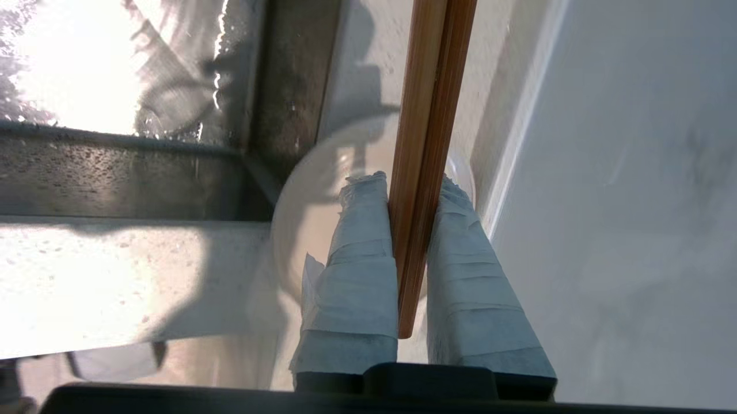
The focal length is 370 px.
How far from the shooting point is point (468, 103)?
359 mm

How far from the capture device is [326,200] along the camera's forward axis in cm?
31.9

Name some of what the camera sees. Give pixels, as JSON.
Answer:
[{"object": "wall", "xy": [622, 201]}, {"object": "bowl", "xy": [311, 190]}, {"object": "brown chopsticks", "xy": [429, 85]}]
